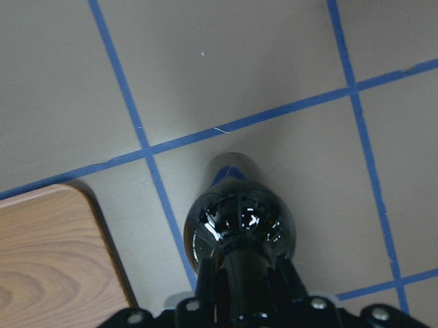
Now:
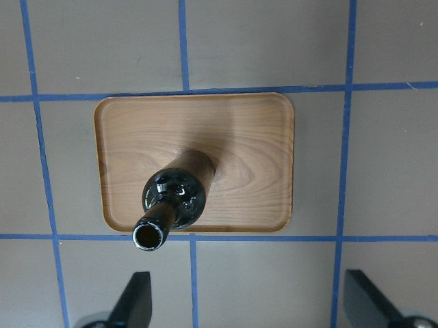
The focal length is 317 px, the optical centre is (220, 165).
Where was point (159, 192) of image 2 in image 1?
out of view
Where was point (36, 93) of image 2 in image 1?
out of view
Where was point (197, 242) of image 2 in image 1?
out of view
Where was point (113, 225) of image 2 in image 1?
out of view
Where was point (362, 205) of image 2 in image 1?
hidden
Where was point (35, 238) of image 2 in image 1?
out of view
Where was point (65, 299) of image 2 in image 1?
out of view
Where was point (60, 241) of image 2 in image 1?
out of view
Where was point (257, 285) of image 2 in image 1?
out of view
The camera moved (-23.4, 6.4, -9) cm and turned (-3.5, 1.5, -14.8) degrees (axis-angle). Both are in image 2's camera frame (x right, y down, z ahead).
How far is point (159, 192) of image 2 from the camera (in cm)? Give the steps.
Match in image 1: out of view, so can't triangulate
Depth by eye: about 34.9 cm
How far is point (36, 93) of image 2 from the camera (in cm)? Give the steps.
Match in image 1: out of view, so can't triangulate
Depth by eye: about 50.5 cm
